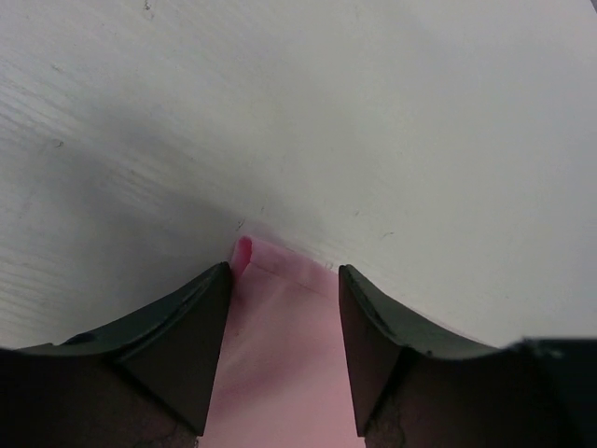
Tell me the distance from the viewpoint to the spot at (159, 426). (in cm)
7.6 centimetres

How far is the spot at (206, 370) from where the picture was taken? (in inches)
4.4 inches

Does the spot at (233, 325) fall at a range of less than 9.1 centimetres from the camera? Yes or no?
no

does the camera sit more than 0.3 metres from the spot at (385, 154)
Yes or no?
no

